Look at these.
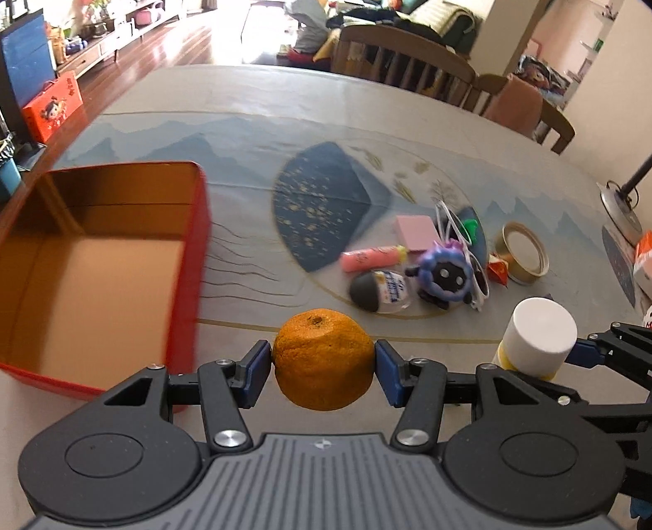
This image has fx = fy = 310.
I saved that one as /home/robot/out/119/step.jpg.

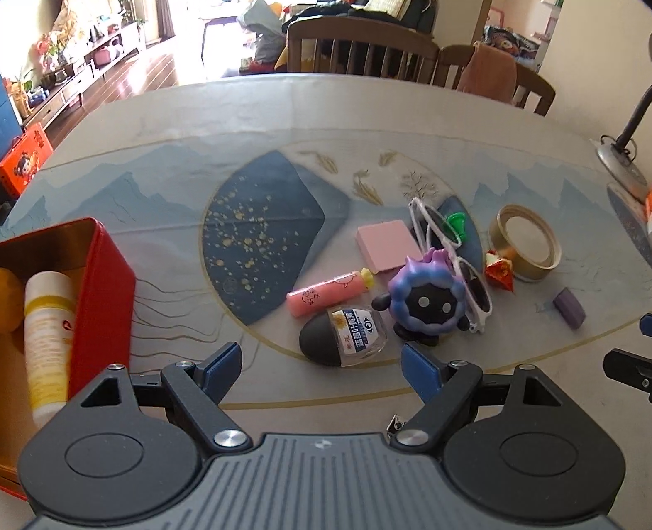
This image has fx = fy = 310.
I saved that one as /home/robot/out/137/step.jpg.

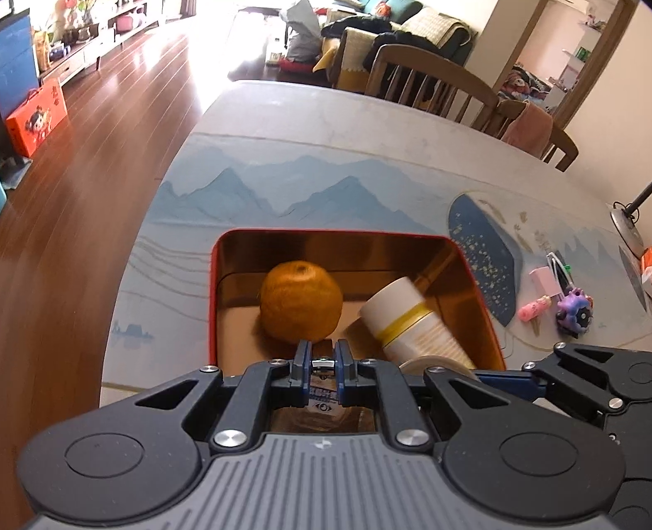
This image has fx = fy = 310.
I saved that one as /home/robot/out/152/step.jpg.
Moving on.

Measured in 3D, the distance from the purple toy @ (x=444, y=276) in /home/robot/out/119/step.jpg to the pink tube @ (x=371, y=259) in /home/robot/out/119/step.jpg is 0.064 m.
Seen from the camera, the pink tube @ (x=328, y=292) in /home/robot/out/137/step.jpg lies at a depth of 0.203 m.
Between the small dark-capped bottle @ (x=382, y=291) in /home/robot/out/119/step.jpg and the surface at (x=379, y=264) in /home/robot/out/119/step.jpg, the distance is 0.031 m.
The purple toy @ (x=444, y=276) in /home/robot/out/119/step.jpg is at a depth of 0.240 m.
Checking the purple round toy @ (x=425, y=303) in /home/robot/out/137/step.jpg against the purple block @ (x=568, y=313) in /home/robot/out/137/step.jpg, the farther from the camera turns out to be the purple block.
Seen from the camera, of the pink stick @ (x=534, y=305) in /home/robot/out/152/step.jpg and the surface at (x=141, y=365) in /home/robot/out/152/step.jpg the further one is the pink stick @ (x=534, y=305) in /home/robot/out/152/step.jpg.
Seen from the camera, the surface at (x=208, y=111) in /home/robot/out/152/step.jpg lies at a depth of 0.366 m.
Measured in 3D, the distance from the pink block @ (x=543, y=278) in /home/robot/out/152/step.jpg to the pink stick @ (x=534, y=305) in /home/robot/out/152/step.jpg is 0.068 m.
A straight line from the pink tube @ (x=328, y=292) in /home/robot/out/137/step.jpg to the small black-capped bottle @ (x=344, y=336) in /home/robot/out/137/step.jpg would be 0.032 m long.
